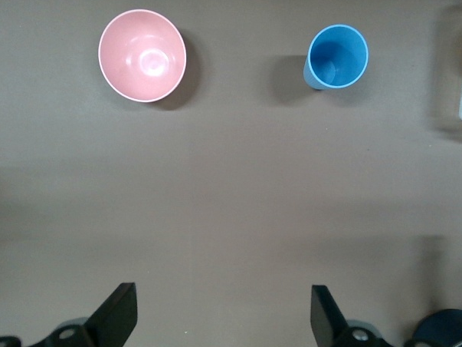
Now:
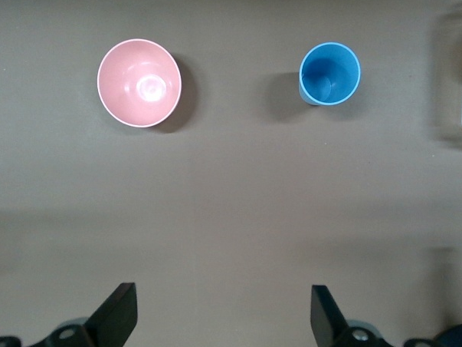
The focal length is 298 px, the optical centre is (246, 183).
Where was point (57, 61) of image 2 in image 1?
[54, 28]
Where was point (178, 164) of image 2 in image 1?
[177, 142]
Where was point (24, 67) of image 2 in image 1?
[19, 32]
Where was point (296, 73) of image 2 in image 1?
[301, 56]
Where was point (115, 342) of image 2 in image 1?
on the gripper
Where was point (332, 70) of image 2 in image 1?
[338, 54]
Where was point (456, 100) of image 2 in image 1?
[455, 92]
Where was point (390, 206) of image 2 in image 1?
[385, 194]
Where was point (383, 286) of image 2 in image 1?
[374, 272]
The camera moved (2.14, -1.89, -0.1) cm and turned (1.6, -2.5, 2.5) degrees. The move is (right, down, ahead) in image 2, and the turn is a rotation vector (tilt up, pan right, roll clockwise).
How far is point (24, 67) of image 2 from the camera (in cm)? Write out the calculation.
Same point in image 1: (19, 32)
Lens distortion: small
Without the rotation = (19, 32) rotated by (-1.6, 2.5, -2.5) degrees = (36, 56)
Parallax in x = 36 - 24 = 12 px
Pixels from centre = 36 - 246 = -210 px
Depth = (focal length * move right - pixels from centre * move ahead) / parallax = (298 * 2.14 - (-210) * (-0.1)) / 12 = (637.72 - 21) / 12 = 616.72 / 12 = 51.4 cm
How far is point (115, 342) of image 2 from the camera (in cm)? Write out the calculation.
Same point in image 1: it moves with the camera, so can't triangulate
Depth by eye: about 12.5 cm
